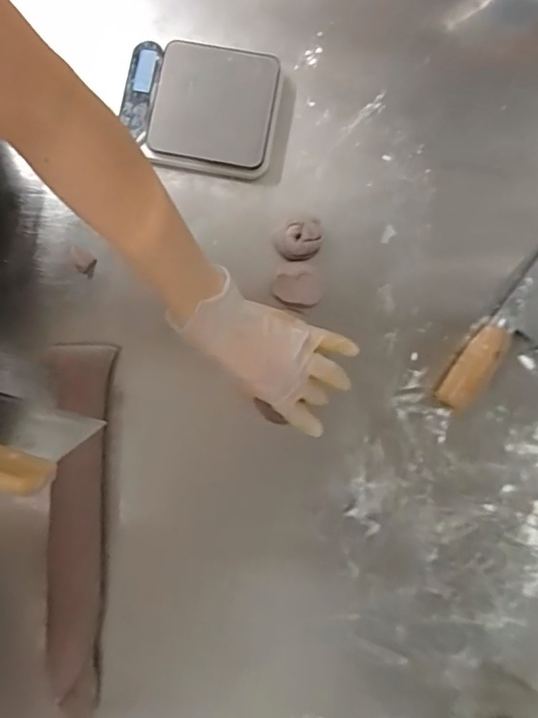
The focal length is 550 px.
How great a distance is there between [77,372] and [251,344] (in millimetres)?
194

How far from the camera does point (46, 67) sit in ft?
0.975

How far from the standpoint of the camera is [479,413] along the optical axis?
1.952ft

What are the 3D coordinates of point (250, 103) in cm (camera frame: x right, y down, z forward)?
(-1.9, -26.4, 51.6)

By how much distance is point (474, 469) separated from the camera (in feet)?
1.963

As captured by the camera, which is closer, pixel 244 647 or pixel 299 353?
pixel 299 353

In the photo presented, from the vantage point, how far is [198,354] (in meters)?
0.576

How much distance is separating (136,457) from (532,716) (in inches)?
16.47

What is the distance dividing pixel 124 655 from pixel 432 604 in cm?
29.1

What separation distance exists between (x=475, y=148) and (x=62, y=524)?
0.562 metres

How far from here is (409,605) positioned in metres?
0.605

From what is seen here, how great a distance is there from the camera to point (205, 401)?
1.940 feet

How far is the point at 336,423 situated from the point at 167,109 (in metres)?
0.359

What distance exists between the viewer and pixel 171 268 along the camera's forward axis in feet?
1.395

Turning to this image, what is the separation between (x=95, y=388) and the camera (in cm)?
57.1

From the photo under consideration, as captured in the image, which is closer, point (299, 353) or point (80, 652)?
point (299, 353)

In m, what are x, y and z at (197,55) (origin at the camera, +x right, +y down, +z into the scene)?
(-0.074, -0.317, 0.507)

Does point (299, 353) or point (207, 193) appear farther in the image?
point (207, 193)

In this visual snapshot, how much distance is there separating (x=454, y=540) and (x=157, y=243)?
0.405 m

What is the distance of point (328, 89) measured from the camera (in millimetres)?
557

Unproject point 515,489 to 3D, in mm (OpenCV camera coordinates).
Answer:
(228, 107, 601)
